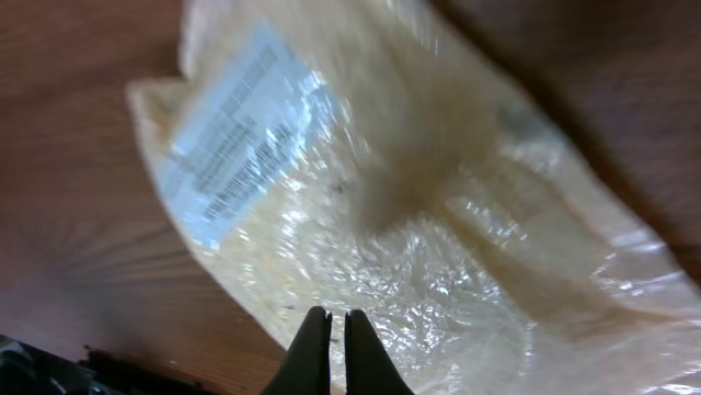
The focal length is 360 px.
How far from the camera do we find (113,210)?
9.56 inches

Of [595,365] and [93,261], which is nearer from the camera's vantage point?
[595,365]

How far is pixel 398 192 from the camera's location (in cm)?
13.2

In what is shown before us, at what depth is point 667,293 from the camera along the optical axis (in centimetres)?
11.7

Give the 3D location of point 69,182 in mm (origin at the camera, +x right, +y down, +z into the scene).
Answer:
(-196, -9, 248)

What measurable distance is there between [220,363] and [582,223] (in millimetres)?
297

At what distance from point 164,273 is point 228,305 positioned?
5.7 cm

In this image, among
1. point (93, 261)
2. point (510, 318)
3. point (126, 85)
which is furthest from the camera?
point (93, 261)

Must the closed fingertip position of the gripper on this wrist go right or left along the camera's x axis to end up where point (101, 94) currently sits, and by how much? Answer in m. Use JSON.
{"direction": "left", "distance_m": 0.129}

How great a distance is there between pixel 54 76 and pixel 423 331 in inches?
9.27

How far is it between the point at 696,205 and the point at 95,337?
1.754 ft

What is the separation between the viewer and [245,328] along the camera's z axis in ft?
0.83

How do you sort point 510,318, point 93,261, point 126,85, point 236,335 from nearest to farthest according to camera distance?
point 510,318
point 126,85
point 236,335
point 93,261

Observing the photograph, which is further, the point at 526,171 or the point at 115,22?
the point at 115,22

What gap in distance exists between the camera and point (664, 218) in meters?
0.11

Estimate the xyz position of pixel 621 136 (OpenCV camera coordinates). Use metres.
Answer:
(0.079, -0.017, 0.101)

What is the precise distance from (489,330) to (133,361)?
42.2 centimetres

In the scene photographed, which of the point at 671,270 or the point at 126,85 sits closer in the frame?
the point at 671,270

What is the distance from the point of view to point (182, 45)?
0.483 ft

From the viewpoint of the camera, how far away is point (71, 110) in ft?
0.67

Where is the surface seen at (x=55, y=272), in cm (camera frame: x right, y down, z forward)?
(-29.7, 7.8, 35.7)

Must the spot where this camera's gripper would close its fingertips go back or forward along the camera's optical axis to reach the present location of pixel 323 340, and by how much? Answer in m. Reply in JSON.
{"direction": "back", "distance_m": 0.022}

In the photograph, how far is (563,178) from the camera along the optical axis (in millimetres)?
111

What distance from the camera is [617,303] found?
0.12 metres

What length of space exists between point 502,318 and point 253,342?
18.5 centimetres

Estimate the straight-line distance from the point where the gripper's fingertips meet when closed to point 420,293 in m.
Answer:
0.06

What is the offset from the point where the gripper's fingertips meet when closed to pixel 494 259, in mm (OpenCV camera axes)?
(54, -11, 36)
